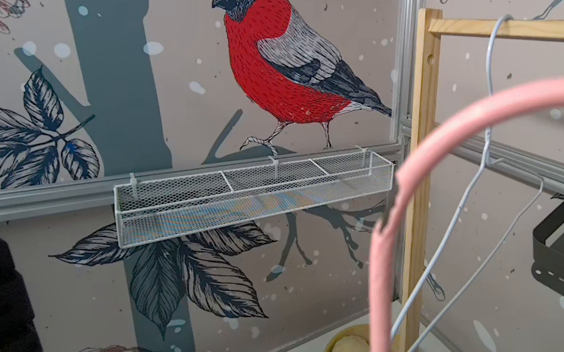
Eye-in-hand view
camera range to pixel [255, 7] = 24.8 in.
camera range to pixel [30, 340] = 9.1 in.
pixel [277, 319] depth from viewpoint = 32.7 in.
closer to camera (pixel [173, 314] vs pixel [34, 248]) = Pixel [34, 248].
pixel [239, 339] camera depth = 31.8 in.
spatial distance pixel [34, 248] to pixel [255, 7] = 18.1 in.
